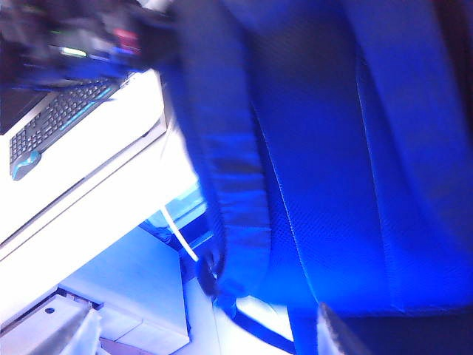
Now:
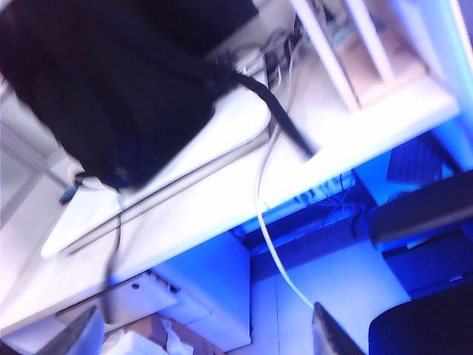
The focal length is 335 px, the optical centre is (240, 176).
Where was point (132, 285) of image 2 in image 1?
[46, 310]
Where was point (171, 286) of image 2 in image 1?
[93, 302]
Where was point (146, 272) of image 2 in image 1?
[59, 293]
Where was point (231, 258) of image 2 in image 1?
[159, 261]
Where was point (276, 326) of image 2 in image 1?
[213, 318]
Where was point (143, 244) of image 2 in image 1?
[43, 262]
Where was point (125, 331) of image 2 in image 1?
out of view
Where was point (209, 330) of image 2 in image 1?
[144, 339]
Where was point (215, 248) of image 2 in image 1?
[139, 254]
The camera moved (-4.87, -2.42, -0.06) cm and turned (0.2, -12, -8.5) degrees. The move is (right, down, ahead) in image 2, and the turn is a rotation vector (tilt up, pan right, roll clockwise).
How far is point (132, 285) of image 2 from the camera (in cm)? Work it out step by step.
In image 1: (46, 310)
Lens distortion: small
Corrected for the turn = (46, 310) rotated by (-0.2, 12, 8.5) degrees = (115, 276)
Shift in x = 115 − 132 = -17 px
Pixels from centre = 115 − 240 = -125 px
Depth = (focal length × move right − pixels from centre × move ahead) / shift = (335 × (-4.87) − (-125) × (-0.06)) / (-17) = (-1631.45 − 7.5) / (-17) = -1638.95 / (-17) = 96.4 cm
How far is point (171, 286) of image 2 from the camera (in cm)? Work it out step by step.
In image 1: (93, 302)
Lens distortion: small
Corrected for the turn = (93, 302) rotated by (-0.2, 12, 8.5) degrees = (155, 278)
Shift in x = 155 − 171 = -16 px
Pixels from centre = 155 − 240 = -85 px
Depth = (focal length × move right − pixels from centre × move ahead) / shift = (335 × (-4.87) − (-85) × (-0.06)) / (-16) = (-1631.45 − 5.1) / (-16) = -1636.55 / (-16) = 102.3 cm
